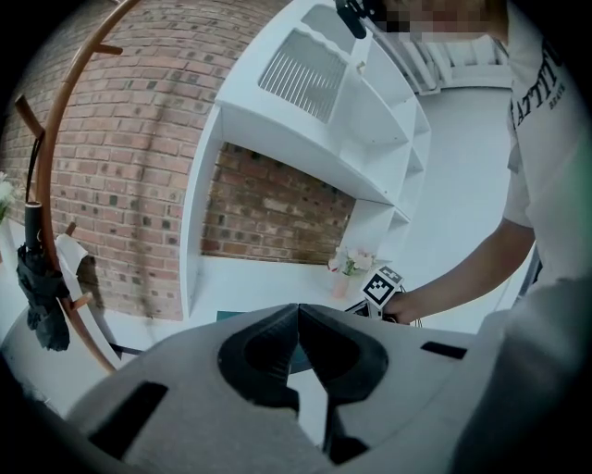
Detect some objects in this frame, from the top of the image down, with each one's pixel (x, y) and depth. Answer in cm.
- white flower: [362, 262], 52.5 cm
- pink flower vase: [341, 281], 63.2 cm

